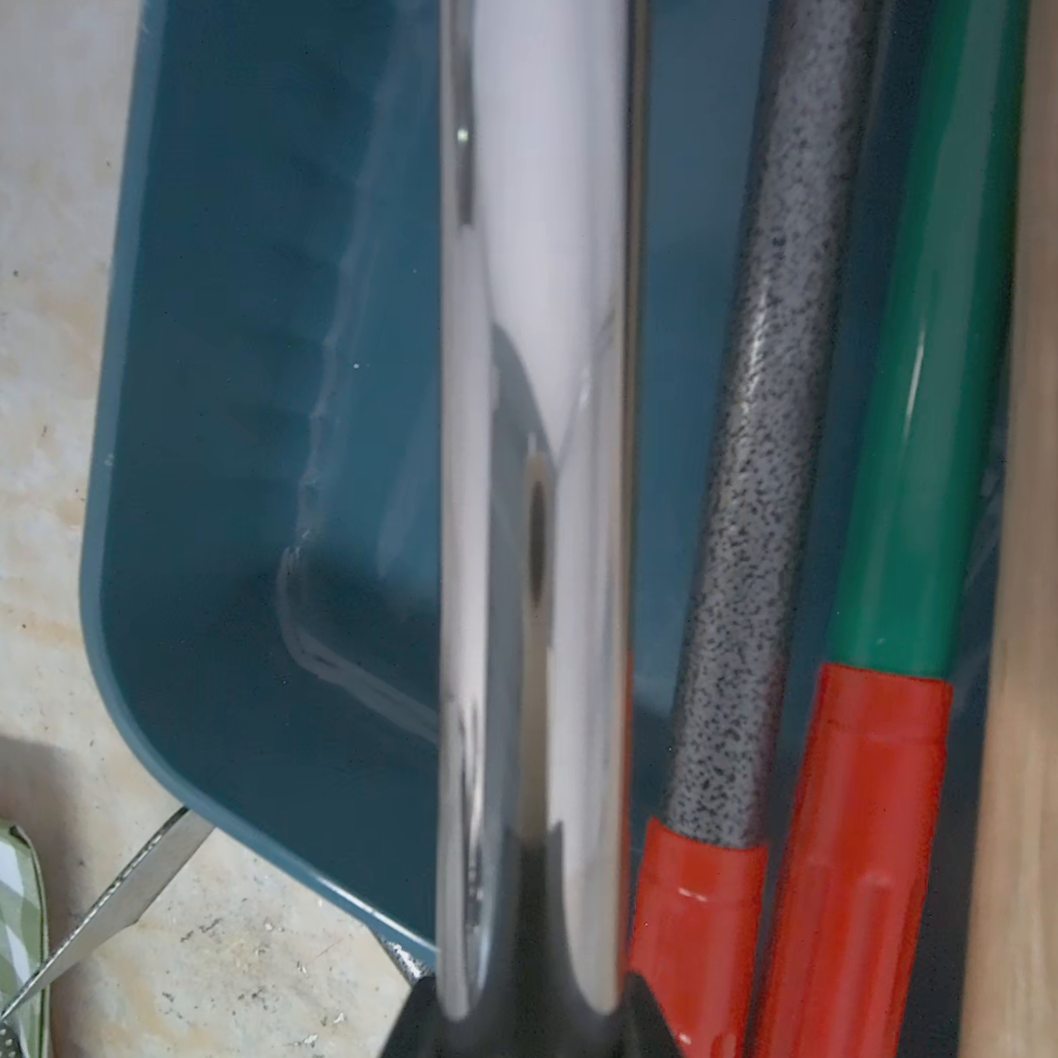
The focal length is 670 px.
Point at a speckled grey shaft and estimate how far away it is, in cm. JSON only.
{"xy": [824, 21], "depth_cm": 12.3}
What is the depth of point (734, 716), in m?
0.138
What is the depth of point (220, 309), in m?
0.169
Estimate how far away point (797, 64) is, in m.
0.125
